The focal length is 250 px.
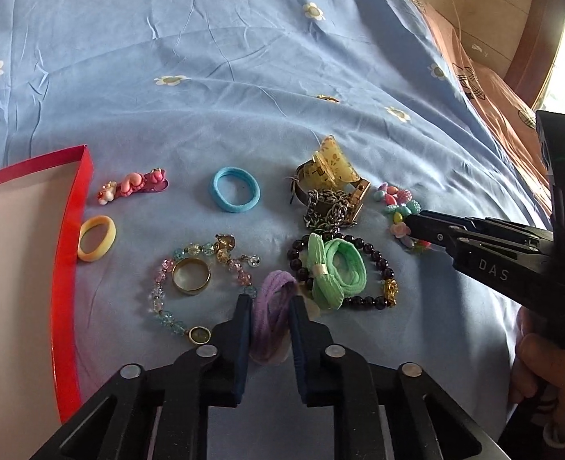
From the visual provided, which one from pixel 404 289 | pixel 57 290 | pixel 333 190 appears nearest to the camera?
pixel 57 290

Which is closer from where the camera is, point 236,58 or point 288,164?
point 288,164

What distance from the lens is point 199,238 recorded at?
0.506 feet

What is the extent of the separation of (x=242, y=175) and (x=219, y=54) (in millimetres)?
268

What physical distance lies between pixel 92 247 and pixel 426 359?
22.5 centimetres

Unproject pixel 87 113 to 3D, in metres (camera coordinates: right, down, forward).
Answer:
(-0.225, -0.140, 0.206)

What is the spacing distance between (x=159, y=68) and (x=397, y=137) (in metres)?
0.337

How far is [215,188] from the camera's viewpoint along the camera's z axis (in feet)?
0.564

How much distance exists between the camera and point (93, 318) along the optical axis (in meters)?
0.108

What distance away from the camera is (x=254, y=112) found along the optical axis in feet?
0.794

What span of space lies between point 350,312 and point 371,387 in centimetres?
8.3

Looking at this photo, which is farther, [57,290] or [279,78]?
[279,78]

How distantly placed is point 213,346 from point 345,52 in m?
0.543

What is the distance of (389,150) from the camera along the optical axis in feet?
0.784

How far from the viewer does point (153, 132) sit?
0.199m

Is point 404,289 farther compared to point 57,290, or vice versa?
point 404,289

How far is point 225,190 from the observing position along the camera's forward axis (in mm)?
179

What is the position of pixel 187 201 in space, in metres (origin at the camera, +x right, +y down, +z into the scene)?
(-0.068, -0.020, 0.171)

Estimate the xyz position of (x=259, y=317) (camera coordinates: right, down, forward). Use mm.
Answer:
(-10, 39, 108)

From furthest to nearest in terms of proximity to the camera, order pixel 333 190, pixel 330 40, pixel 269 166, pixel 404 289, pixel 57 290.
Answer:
pixel 330 40 → pixel 269 166 → pixel 333 190 → pixel 404 289 → pixel 57 290

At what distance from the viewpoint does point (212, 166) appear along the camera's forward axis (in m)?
0.193

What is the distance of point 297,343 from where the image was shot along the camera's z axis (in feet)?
0.285
